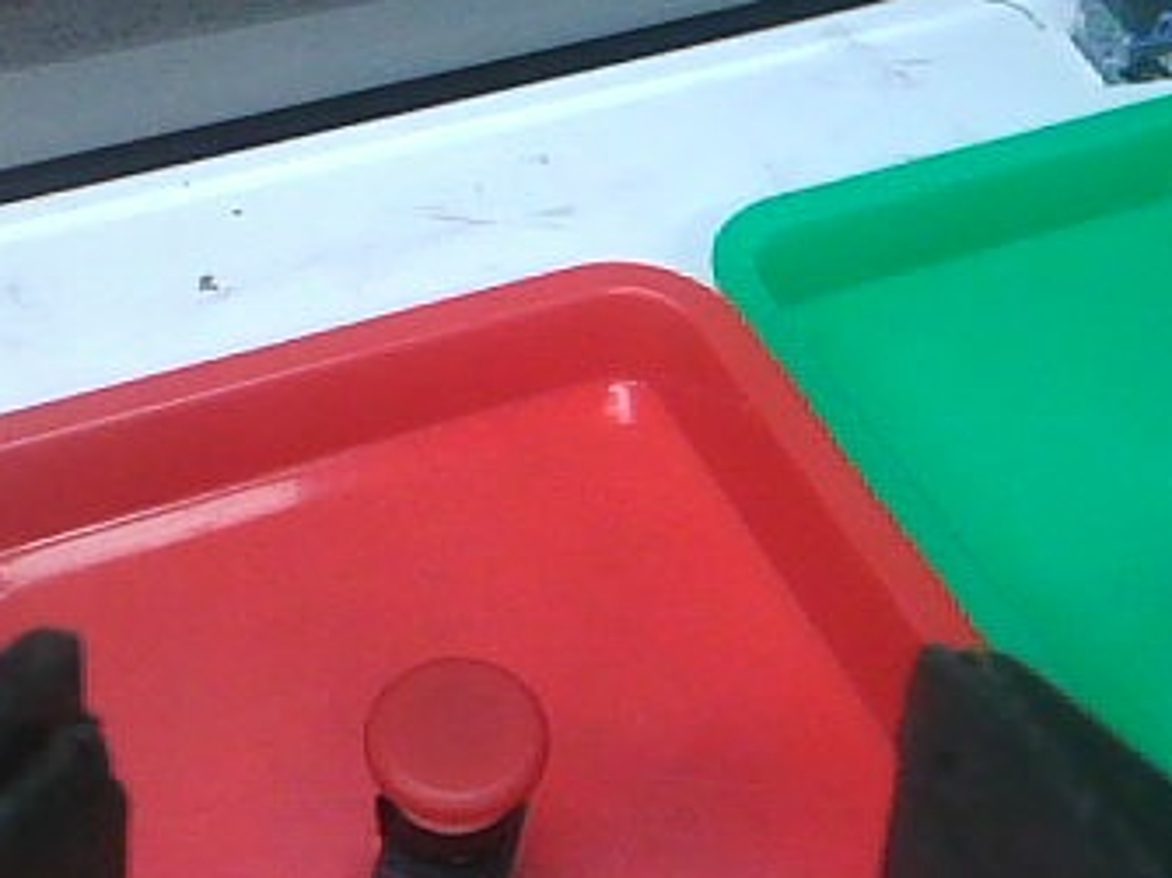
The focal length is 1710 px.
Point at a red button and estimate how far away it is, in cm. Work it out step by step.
Position in the image: (460, 732)
Edge pixels: (394, 679), (518, 803)
Size in pixels = √((518 - 394)² + (803 - 679)²) = 175 px
Actual size ≈ 3.6 cm
Distance = focal length · actual size / size in pixels = 1710 · 3.6 / 175 = 35.2 cm
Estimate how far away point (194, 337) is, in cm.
53.1
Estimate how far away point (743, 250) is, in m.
0.541
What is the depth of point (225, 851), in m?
0.408
